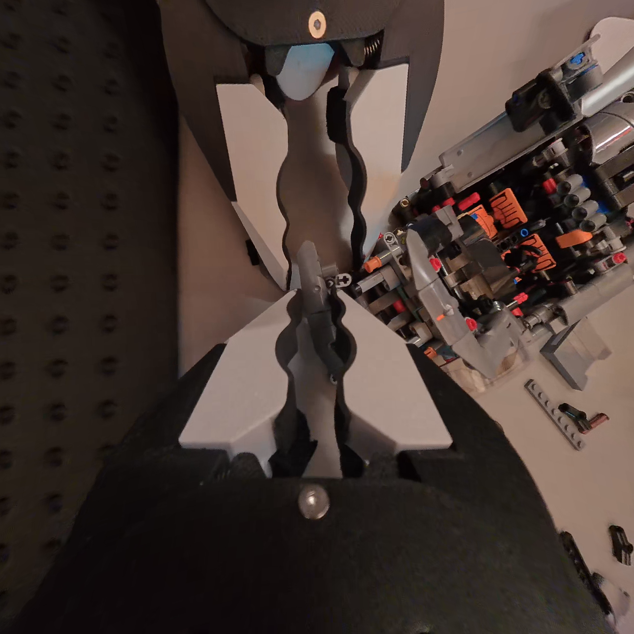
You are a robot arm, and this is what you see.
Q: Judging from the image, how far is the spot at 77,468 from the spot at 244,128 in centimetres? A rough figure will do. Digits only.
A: 18
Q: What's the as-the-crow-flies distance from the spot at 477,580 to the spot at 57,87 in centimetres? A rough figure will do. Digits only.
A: 25
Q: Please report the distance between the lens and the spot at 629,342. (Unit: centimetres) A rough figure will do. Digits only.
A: 21
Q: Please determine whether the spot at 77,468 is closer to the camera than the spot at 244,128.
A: No.
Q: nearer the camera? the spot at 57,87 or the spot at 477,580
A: spot at 477,580
